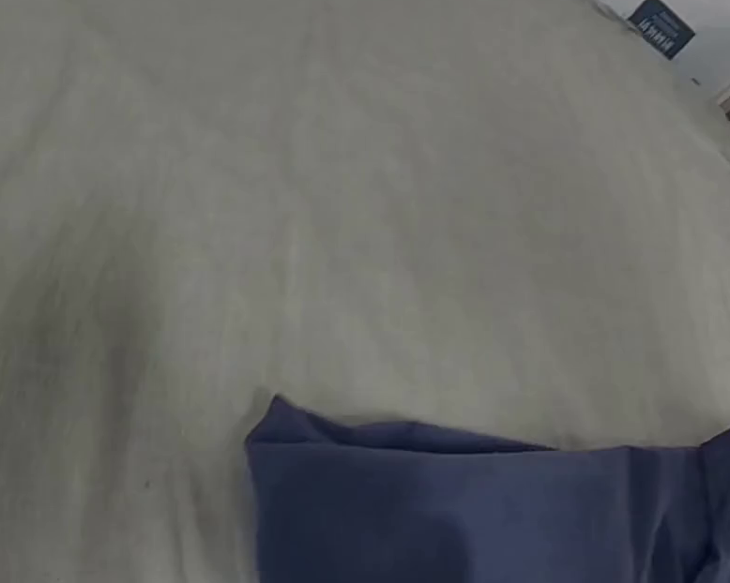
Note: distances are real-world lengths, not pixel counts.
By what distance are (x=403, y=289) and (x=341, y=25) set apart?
0.212 meters

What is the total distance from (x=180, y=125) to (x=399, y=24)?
0.768ft

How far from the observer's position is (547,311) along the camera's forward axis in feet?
0.936

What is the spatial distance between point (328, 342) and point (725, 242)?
57.3cm

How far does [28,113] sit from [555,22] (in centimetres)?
67.8

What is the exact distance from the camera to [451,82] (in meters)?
0.372

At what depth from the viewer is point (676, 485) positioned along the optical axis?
0.813 ft

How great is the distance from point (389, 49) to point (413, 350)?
0.237 m

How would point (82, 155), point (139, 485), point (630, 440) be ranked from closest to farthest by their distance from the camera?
point (139, 485)
point (82, 155)
point (630, 440)

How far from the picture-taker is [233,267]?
0.201m

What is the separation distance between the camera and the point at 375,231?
0.249 m

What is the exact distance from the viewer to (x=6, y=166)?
17.6 centimetres

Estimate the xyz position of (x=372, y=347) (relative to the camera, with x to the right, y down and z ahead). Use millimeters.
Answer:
(3, 22, 213)

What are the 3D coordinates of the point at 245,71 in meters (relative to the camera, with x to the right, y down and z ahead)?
(-0.063, -0.118, 0.267)

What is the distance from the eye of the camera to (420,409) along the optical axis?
0.683 ft

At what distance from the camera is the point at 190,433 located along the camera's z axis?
160mm

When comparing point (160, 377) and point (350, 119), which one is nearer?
point (160, 377)

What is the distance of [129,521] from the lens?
0.136 m

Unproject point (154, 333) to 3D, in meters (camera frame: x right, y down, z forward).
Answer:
(-0.071, 0.012, 0.172)

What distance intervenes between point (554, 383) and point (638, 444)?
0.074 meters

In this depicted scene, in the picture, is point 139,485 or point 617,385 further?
point 617,385

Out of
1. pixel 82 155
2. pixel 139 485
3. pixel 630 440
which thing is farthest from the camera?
pixel 630 440
